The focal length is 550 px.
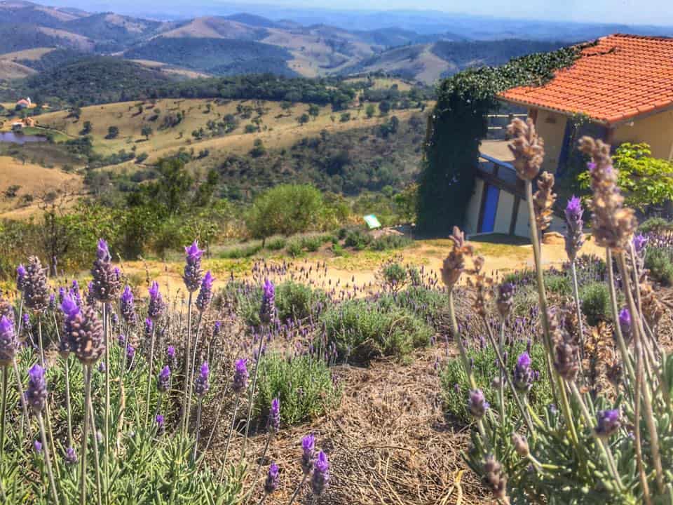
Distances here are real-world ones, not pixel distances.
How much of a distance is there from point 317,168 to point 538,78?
52831 mm

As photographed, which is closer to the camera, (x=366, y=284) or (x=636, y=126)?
(x=366, y=284)

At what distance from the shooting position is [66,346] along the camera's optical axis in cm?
151

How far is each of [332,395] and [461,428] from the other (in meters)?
0.84

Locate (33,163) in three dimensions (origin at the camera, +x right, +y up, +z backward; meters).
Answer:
(-33.73, 9.86, -61.25)

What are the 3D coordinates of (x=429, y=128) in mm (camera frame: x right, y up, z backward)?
(2950, 3929, -17484)

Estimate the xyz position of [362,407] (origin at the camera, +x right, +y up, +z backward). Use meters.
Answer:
(0.17, -1.00, -3.55)

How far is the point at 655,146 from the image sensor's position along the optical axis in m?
13.6

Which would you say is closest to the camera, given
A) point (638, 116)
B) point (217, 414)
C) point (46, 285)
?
point (46, 285)

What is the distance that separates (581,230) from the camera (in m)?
2.10

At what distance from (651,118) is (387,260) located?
7.76 m

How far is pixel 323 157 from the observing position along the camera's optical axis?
231 ft

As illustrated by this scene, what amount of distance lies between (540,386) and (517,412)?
0.65m

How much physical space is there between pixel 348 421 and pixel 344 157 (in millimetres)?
67470

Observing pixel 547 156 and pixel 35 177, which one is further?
pixel 35 177

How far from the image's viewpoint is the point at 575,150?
14.1 m

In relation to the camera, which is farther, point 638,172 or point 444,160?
point 444,160

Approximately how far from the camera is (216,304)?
251 inches

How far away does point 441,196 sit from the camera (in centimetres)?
1733

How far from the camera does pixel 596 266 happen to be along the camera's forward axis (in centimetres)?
754

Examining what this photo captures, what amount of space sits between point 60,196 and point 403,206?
39.9 m

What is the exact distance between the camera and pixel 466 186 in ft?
57.3

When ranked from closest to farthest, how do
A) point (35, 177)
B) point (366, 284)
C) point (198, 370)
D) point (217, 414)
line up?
point (217, 414)
point (198, 370)
point (366, 284)
point (35, 177)
